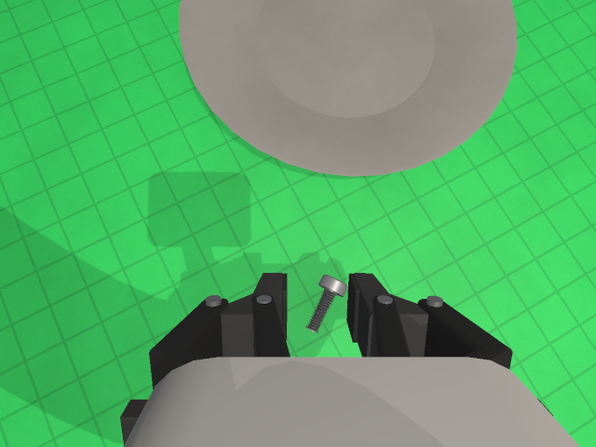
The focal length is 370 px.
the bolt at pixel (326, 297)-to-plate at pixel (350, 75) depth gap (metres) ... 0.036
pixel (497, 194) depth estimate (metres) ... 0.225
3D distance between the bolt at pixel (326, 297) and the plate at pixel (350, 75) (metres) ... 0.140
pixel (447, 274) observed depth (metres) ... 0.213
